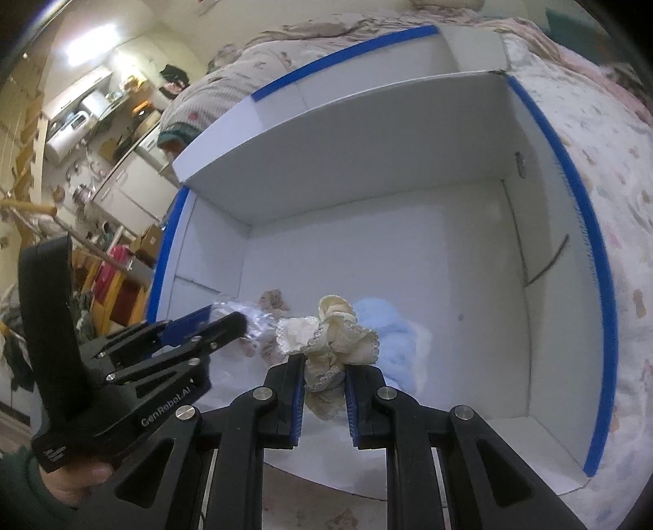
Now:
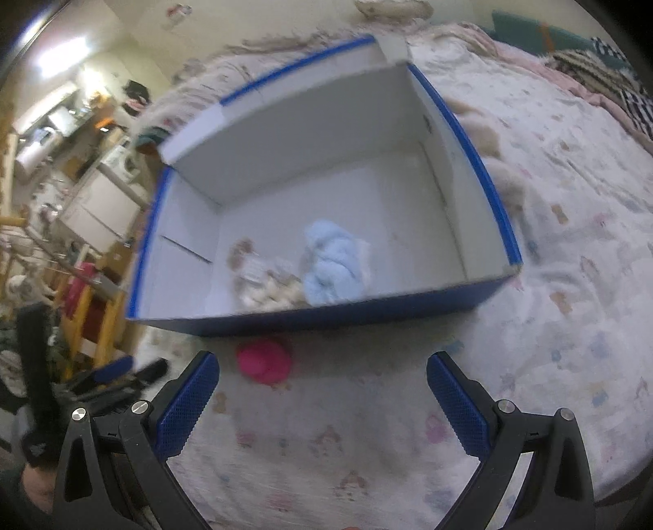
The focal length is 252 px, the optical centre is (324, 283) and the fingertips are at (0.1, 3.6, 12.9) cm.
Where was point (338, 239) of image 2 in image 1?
[392, 334]
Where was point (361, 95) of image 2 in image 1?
[436, 111]
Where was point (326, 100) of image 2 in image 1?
[387, 113]
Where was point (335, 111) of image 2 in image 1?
[399, 129]
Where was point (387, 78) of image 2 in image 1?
[473, 90]
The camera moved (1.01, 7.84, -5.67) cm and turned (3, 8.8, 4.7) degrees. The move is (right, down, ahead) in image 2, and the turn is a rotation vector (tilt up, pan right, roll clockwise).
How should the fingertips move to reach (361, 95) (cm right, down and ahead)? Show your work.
Same point in image 1: (436, 111)
Lens distortion: too large to triangulate
Depth by eye ≈ 21.5 cm
Right of the camera ≈ 4.0 cm
Down from the camera ≈ -20.4 cm
Offset = (right, down, depth) − fingertips = (4.0, -20.4, 21.5) − (0.1, 3.6, 12.9) = (3.9, -24.0, 8.6) cm
Would the fingertips close on that exact spot? no
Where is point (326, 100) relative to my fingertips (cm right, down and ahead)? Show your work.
Same point in image 1: (387, 113)
Lens distortion: too large to triangulate
Depth by eye ≈ 22.3 cm
Right of the camera ≈ 0.2 cm
Down from the camera ≈ -20.0 cm
Offset = (right, down, depth) − fingertips = (0.2, -20.0, 22.3) − (0.1, 3.6, 12.9) = (0.1, -23.6, 9.4) cm
Would the fingertips close on that exact spot? no
